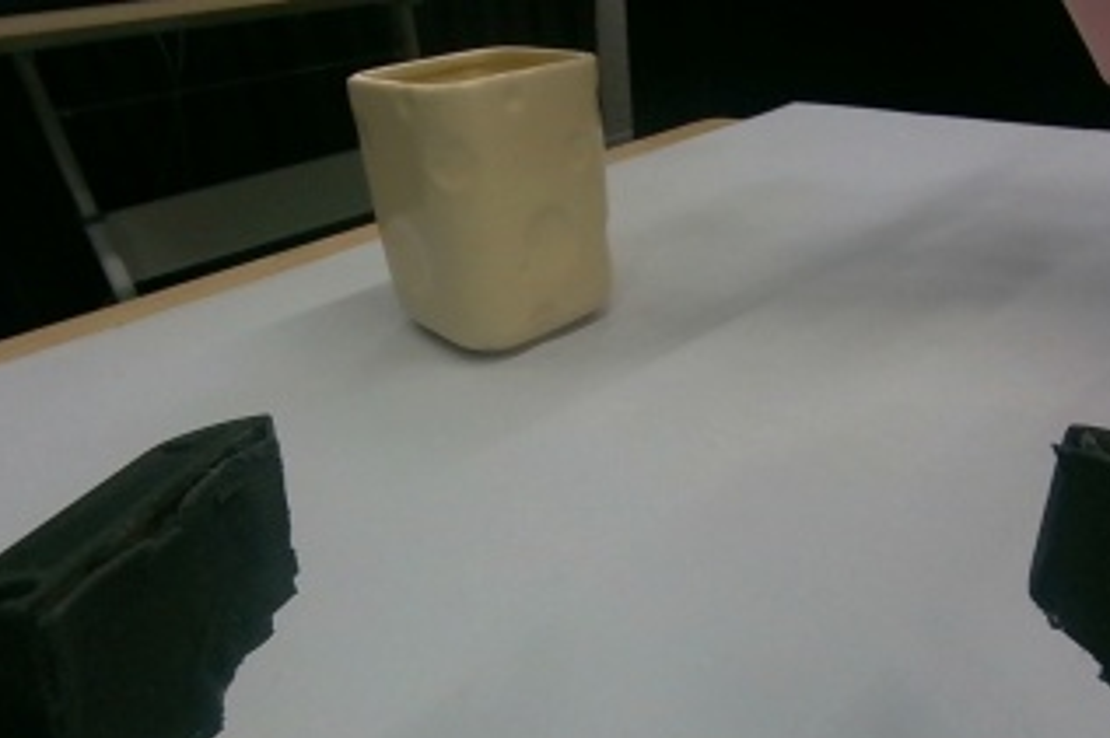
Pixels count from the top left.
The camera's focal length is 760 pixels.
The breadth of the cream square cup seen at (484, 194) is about 0.098 m.
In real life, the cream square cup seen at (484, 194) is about 0.138 m long.
